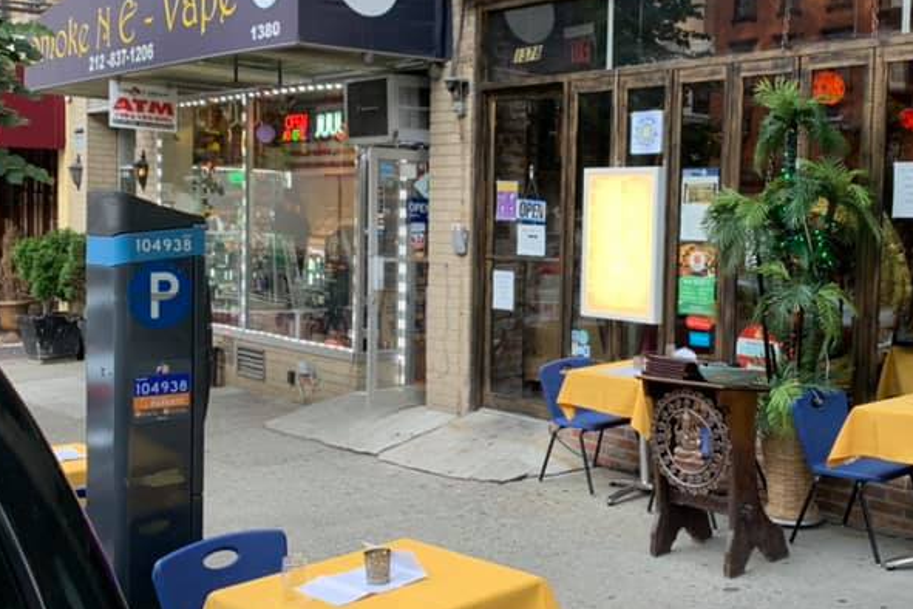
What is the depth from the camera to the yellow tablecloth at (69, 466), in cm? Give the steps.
Edge pixels: (76, 442), (78, 498)
Physical size across the view ≈ 24.0 cm
Size in pixels = √((78 − 76)² + (498 − 442)²) = 56 px
Focal length ≈ 1170 px
Depth = focal length × physical size ÷ size in pixels = 1170 × 24.0 ÷ 56 = 501.4 cm
